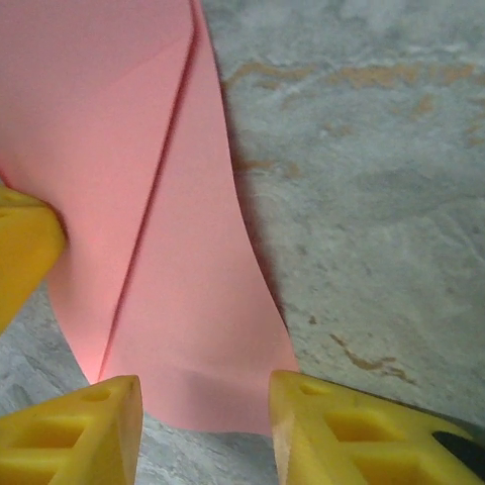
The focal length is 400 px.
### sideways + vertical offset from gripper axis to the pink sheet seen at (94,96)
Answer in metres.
left by 0.027 m, up by 0.063 m

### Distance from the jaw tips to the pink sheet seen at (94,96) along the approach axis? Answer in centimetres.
3.3 cm

